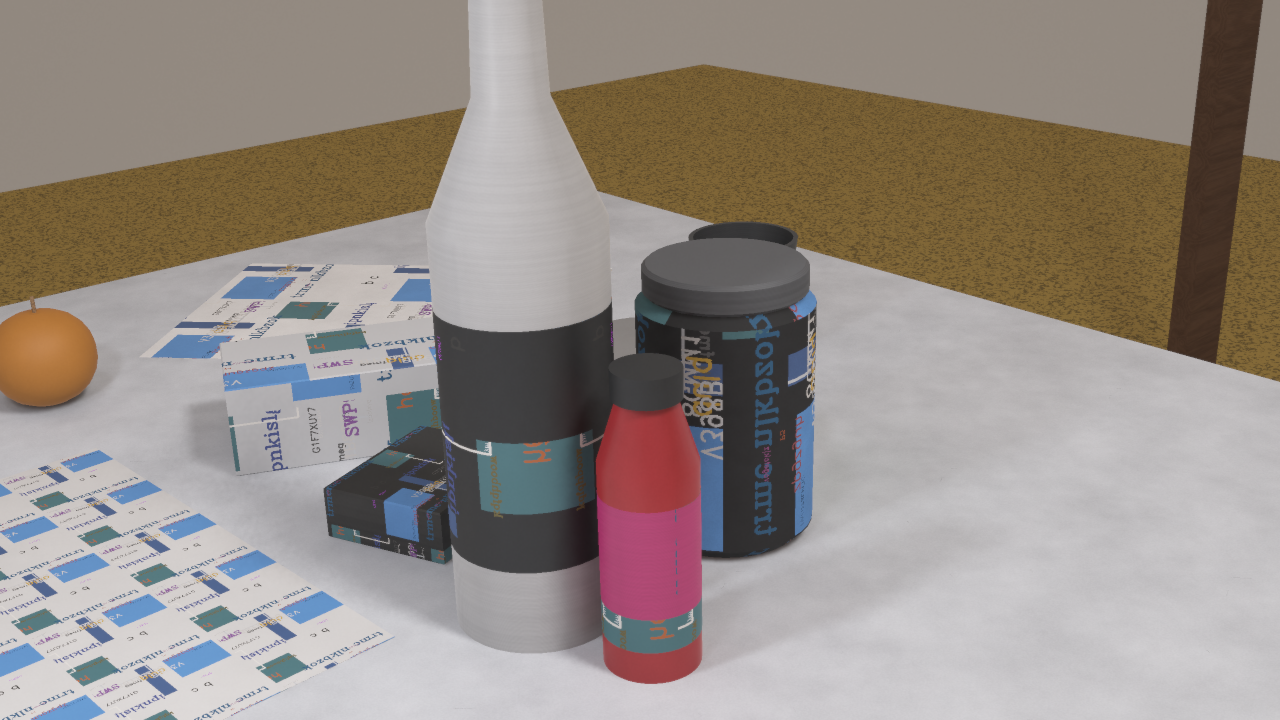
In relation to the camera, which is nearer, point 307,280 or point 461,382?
point 461,382

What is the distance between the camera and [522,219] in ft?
1.851

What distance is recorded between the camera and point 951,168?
5020mm

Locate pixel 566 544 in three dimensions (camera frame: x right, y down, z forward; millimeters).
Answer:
(-31, 79, 616)

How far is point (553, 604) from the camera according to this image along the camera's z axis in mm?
624

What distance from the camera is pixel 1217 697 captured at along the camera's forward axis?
58.9 cm

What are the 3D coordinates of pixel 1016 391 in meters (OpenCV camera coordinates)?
(0.232, 0.019, 0.891)

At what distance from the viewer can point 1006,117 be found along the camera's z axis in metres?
5.767

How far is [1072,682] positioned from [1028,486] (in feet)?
0.602

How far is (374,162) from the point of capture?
5310 millimetres

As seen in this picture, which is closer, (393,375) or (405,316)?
(393,375)

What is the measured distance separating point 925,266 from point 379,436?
131.11 inches

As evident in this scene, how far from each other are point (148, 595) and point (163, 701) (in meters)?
0.094

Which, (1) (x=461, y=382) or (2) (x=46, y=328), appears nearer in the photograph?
(1) (x=461, y=382)

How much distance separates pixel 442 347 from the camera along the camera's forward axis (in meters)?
0.598

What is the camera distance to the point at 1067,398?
0.879 metres

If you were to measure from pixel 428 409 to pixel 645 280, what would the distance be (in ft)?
0.659

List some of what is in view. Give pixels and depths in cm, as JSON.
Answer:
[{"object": "box", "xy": [328, 393], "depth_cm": 80.4}, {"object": "bottle", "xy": [649, 524], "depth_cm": 58.0}]
